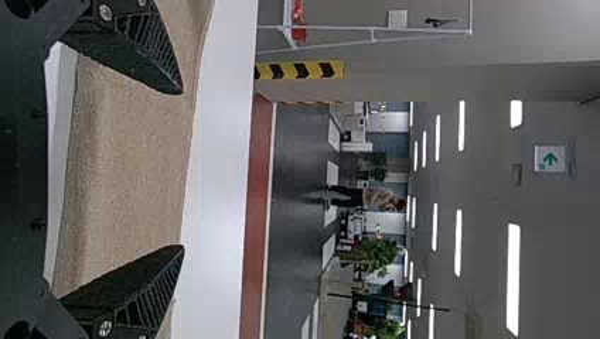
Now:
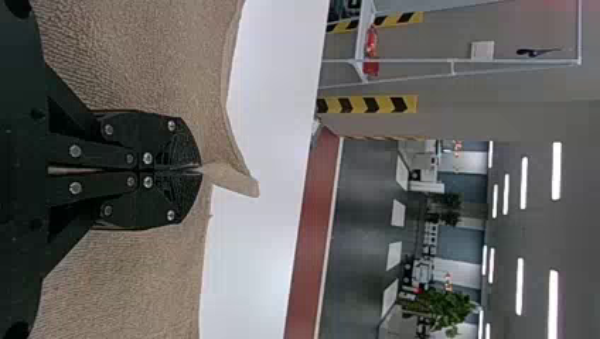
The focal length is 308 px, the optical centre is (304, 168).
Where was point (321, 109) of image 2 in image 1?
[254, 76]
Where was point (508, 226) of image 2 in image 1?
[426, 177]
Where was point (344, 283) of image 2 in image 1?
[286, 241]
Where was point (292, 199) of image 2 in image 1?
[241, 158]
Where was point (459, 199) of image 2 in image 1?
[385, 157]
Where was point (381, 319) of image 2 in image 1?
[322, 271]
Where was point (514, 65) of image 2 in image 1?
[421, 34]
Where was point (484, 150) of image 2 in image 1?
[406, 110]
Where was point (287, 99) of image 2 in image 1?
[231, 73]
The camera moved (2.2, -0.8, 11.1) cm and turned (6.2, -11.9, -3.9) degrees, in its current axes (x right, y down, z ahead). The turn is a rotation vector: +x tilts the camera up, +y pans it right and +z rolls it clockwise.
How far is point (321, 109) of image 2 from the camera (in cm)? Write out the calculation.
Match in image 1: (254, 76)
Lens distortion: small
Corrected for the turn = (254, 76) rotated by (-6.2, 11.9, 3.9) degrees = (324, 111)
Parallax in x = 324 − 321 = 3 px, too small to triangulate
Depth by eye ≈ 234.1 cm
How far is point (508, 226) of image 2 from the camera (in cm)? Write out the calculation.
Match in image 1: (426, 177)
Lens distortion: small
Corrected for the turn = (426, 177) rotated by (-6.2, 11.9, 3.9) degrees = (508, 225)
Parallax in y = 225 − 226 = -1 px, too small to triangulate
Depth by eye ≈ 846.2 cm
